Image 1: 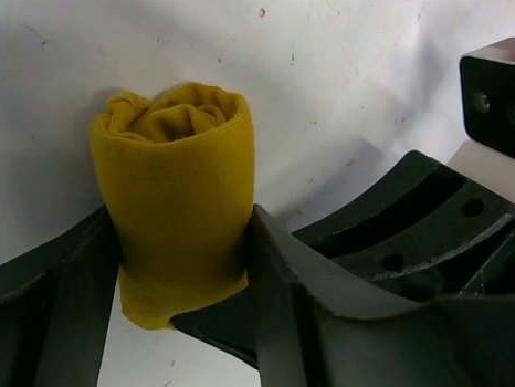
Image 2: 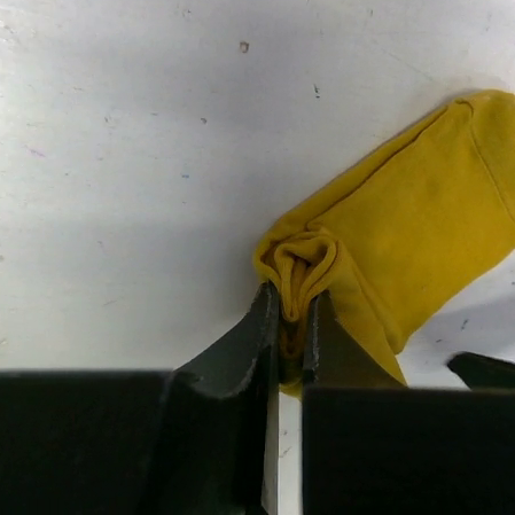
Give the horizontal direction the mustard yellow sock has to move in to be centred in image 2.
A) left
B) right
A

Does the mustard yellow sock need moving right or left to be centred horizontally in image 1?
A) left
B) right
B

